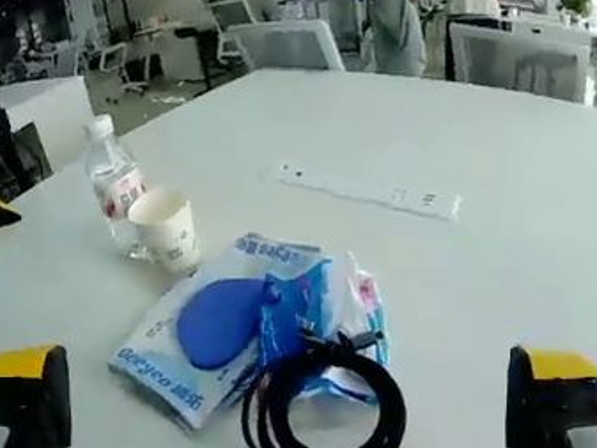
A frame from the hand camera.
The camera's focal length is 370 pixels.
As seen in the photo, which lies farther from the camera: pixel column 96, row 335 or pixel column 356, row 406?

pixel column 96, row 335

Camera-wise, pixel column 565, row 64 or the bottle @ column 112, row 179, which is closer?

the bottle @ column 112, row 179

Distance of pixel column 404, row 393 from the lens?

27.8 centimetres

